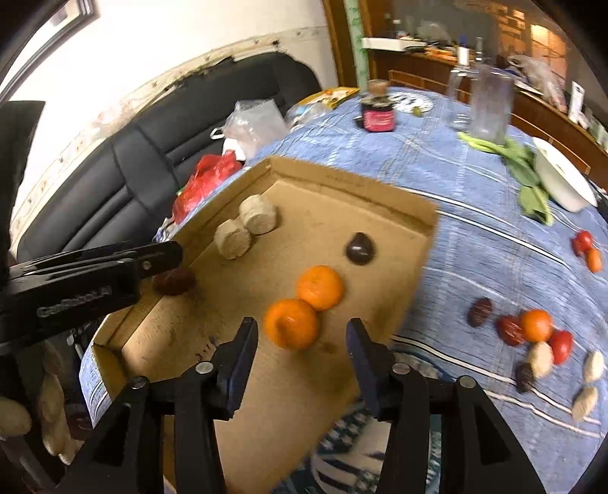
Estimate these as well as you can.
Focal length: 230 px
- Does the dark chestnut-like fruit located at (x=360, y=249) measure wider than 12 millimetres across? Yes or no?
- yes
- How far is the shallow cardboard tray located at (x=425, y=216) from where the picture was taken? Answer in mm.
- It's roughly 181 millimetres from the lens.
- What distance is the red-brown date located at (x=174, y=281) from the camera at? Answer in mm.
- I'd say 200 millimetres.
